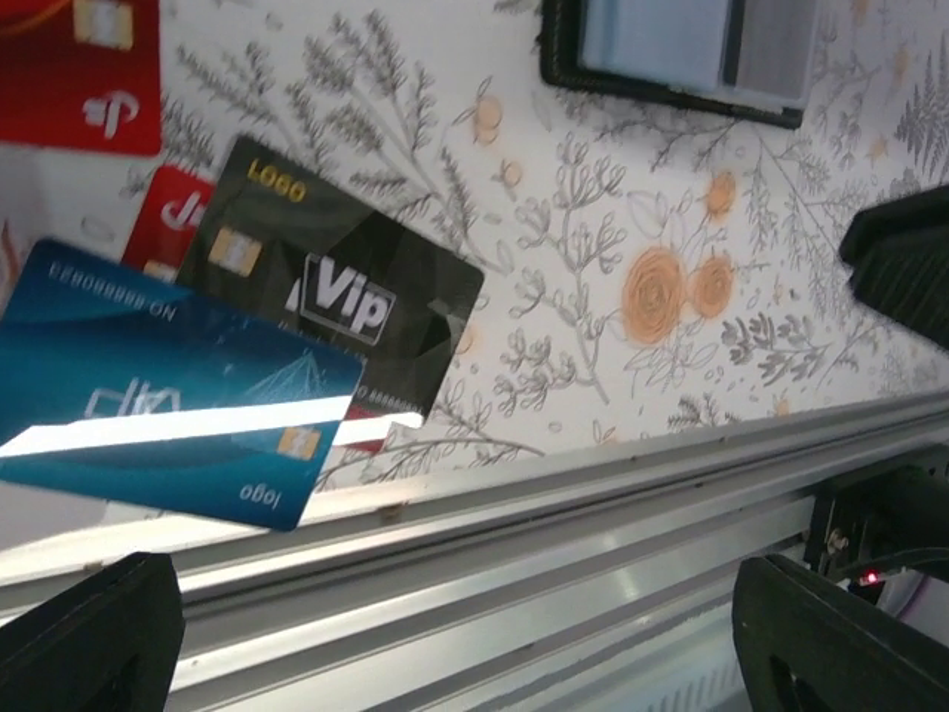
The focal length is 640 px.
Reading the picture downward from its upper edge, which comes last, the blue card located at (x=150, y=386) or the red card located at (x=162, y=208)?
the blue card
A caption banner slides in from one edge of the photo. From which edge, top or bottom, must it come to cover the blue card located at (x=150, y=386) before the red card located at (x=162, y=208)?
bottom
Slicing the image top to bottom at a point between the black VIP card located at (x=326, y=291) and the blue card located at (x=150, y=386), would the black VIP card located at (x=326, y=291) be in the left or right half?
right
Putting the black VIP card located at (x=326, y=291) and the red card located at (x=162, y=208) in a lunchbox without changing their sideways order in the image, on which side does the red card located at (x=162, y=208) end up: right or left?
left
